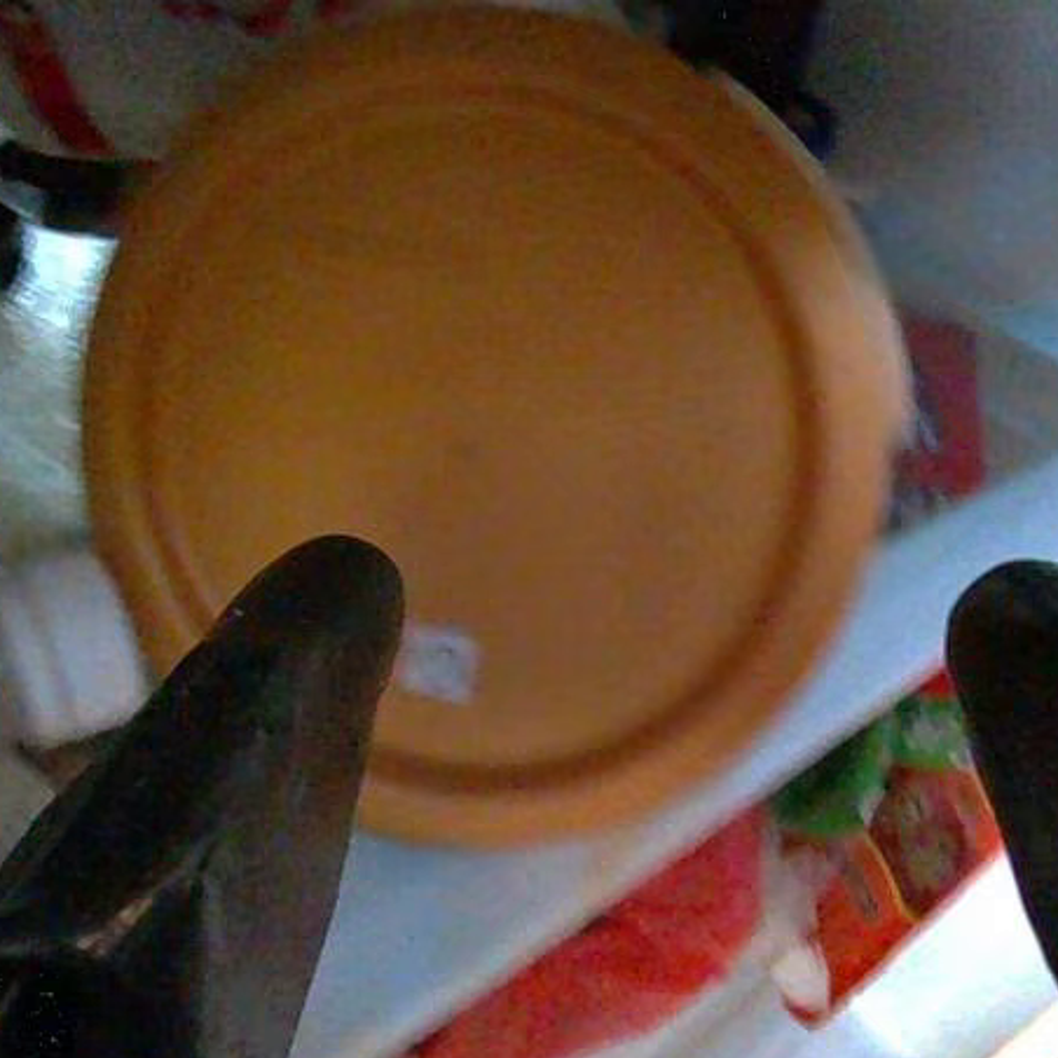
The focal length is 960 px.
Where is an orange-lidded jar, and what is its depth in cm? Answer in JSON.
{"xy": [485, 399], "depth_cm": 14.2}
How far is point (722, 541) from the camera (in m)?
0.144
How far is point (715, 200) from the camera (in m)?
0.133
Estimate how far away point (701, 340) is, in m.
0.138
